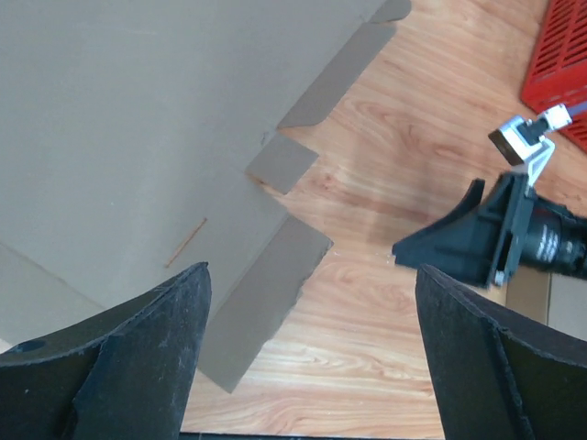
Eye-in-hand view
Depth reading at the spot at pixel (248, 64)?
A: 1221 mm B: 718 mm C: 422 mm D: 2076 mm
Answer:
C: 422 mm
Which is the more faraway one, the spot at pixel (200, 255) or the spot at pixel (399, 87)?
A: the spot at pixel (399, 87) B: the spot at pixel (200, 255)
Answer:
A: the spot at pixel (399, 87)
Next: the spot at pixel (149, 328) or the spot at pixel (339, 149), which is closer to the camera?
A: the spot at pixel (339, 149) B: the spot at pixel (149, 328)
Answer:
B: the spot at pixel (149, 328)
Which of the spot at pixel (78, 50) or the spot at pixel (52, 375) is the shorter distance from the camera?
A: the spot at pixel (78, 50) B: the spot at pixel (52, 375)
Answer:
B: the spot at pixel (52, 375)
